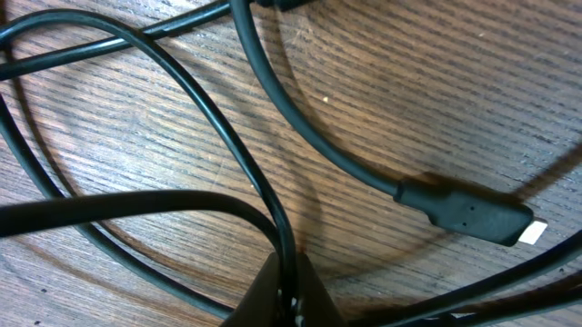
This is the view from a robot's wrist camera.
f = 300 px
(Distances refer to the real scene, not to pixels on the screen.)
pixel (509,128) to pixel (356,100) dist: 39 millimetres
camera distance difference pixel (191,273) vs pixel (464,36): 38 millimetres
point-to-point distance pixel (471,236)–pixel (338,308): 50 millimetres
